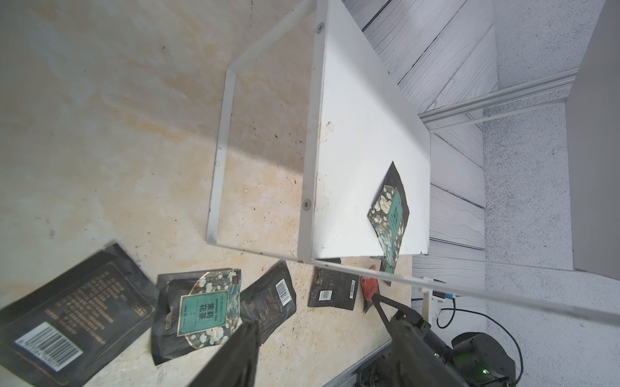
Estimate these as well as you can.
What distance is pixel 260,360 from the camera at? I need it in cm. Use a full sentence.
Seen from the camera, pixel 260,360 lies at a depth of 30.0 cm.
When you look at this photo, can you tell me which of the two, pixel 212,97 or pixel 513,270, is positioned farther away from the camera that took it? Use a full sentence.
Between pixel 513,270 and pixel 212,97, the one that lies farther from the camera is pixel 513,270.
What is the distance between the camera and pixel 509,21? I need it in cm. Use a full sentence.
From the lens, pixel 509,21 is about 49.2 cm away.
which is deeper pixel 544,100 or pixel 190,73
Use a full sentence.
Seen from the camera, of pixel 544,100 and pixel 190,73 the further one is pixel 544,100.
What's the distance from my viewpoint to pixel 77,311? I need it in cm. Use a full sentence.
Pixel 77,311 lies at roughly 17.2 cm from the camera.
